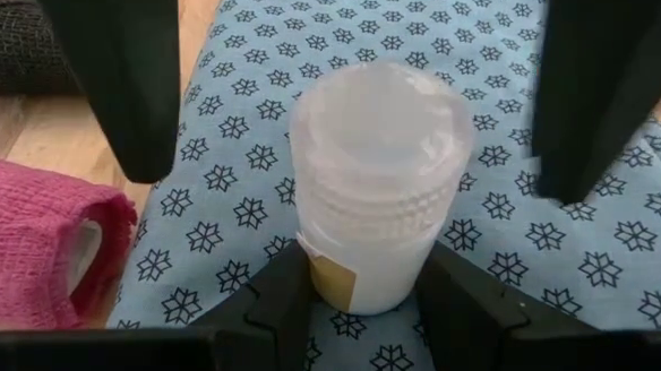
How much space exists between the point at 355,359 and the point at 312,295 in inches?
0.75

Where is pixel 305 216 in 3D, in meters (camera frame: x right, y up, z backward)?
(-0.005, -0.007, -0.078)

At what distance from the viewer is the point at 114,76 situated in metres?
0.06

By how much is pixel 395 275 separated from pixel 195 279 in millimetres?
53

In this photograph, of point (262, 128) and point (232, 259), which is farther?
point (262, 128)

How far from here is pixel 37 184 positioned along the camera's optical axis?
0.10 meters

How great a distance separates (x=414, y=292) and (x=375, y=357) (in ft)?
0.07

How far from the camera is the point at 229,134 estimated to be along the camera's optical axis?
12.0 centimetres

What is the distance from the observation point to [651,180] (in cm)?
11.6

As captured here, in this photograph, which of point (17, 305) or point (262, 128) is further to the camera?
point (262, 128)

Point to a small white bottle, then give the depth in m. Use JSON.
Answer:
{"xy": [377, 179], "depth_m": 0.064}

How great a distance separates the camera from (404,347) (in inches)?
3.68

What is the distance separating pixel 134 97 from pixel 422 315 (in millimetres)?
82

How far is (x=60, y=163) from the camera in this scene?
140mm

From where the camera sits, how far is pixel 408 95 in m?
0.07

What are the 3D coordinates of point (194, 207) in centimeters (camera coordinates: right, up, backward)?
(-4.0, -0.7, -10.7)

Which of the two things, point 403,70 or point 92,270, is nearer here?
point 403,70

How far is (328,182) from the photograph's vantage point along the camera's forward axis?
0.07m
